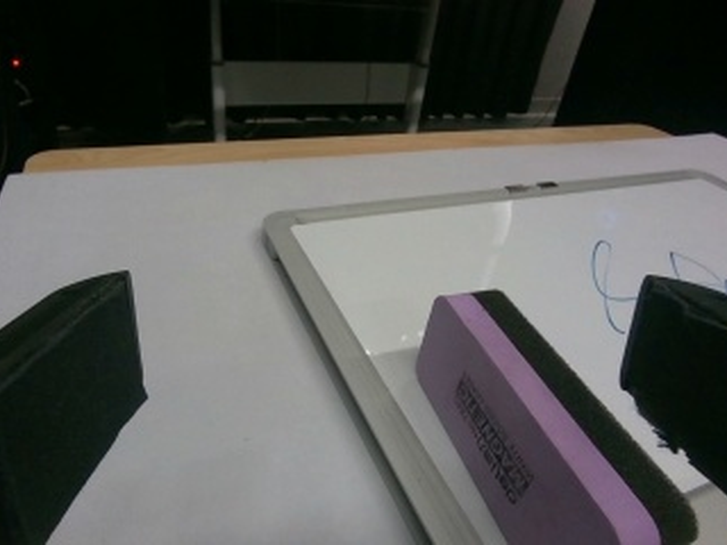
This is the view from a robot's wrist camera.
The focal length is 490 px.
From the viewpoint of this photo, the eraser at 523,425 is 16.8 centimeters away.
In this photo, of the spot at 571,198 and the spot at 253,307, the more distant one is the spot at 571,198.
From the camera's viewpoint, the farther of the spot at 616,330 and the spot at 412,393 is the spot at 616,330.
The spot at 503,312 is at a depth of 20.8 centimeters.
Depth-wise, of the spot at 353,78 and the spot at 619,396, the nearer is the spot at 619,396.
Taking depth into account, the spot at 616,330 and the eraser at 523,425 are 14.7 centimeters apart.
